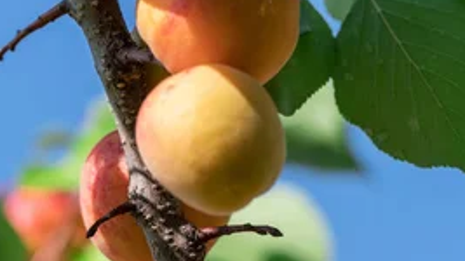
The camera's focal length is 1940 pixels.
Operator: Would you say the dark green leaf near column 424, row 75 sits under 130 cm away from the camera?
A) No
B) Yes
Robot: B
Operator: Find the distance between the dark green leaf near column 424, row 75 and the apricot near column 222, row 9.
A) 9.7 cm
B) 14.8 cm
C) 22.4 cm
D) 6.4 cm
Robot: A
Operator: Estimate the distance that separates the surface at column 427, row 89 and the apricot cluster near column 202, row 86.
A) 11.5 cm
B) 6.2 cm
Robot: A
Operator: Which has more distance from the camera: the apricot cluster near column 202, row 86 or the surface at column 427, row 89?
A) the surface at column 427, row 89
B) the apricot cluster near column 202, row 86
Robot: A
